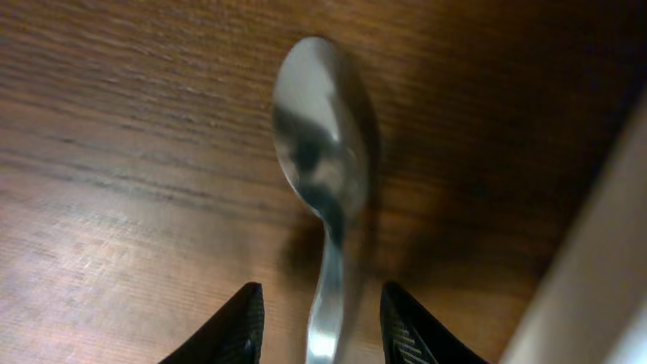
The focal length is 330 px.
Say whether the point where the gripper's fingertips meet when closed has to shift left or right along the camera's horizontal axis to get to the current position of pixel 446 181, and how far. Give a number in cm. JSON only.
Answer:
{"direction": "right", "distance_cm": 3.5}

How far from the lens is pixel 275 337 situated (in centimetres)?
11.1

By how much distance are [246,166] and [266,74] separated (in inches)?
1.00

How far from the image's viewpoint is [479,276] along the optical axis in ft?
0.33

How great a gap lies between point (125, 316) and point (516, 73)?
139 millimetres

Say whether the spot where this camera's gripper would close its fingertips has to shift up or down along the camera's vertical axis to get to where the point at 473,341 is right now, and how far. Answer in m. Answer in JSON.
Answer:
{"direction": "down", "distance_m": 0.019}

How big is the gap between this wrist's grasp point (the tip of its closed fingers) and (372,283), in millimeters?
18

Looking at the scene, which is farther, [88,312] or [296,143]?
[88,312]

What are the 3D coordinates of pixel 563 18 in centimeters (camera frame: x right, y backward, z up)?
(5.7, -7.7, 3.9)

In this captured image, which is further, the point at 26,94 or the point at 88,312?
the point at 88,312

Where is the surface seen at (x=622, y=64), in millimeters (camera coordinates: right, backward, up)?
(73, -80, 29)

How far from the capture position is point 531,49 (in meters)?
0.08

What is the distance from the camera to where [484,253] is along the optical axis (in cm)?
9.8

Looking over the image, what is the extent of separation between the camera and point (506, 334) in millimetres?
108

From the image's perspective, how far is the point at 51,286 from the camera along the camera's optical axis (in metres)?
0.11

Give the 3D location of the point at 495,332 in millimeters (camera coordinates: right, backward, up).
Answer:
(57, -108, -49)

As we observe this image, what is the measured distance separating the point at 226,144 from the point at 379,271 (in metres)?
0.06

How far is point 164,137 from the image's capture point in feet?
0.29

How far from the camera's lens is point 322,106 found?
0.08m

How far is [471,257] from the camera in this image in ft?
0.32

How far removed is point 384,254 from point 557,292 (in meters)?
0.06

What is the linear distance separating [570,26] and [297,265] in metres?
0.10

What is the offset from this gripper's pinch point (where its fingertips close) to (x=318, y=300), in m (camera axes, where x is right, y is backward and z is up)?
(-0.001, -0.009, -0.004)

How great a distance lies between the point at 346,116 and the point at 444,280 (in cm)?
6.0

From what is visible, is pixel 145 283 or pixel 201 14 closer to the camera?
pixel 201 14
